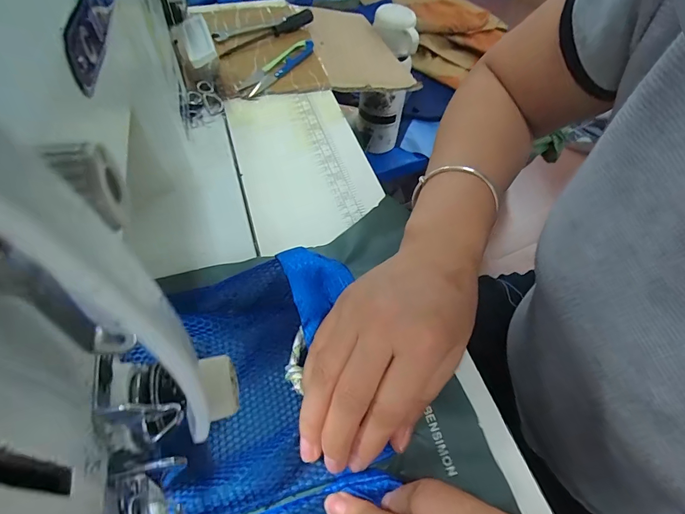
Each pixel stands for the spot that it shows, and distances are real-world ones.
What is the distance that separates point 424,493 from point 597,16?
0.902ft

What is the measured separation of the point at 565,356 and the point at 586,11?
0.709 feet

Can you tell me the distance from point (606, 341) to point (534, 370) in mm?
115

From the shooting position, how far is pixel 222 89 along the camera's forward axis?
42.0 cm

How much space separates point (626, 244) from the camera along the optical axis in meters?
0.206

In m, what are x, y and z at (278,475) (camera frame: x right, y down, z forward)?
(-0.036, 0.123, 0.218)

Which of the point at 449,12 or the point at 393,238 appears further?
the point at 449,12

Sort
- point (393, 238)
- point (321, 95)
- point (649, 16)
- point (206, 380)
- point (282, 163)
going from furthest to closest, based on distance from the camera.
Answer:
point (321, 95), point (282, 163), point (393, 238), point (649, 16), point (206, 380)

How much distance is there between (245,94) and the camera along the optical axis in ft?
1.386

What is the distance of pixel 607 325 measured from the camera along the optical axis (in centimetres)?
21.3

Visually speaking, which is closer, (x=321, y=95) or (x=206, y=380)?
(x=206, y=380)

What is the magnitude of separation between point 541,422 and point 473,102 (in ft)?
0.918

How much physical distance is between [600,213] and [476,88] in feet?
0.551

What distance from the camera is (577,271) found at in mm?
231

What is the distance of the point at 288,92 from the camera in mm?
432

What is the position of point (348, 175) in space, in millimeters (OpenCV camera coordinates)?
(6, -77, 364)

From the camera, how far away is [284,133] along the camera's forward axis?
393 millimetres

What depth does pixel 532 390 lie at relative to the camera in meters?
0.335

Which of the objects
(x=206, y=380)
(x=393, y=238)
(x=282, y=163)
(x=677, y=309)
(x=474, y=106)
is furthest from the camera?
(x=282, y=163)

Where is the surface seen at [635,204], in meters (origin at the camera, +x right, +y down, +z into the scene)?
(0.154, -0.027, 0.203)

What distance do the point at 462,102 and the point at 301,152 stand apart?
6.04 inches

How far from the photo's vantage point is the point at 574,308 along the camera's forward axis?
23.5 cm

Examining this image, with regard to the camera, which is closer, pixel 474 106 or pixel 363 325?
pixel 363 325
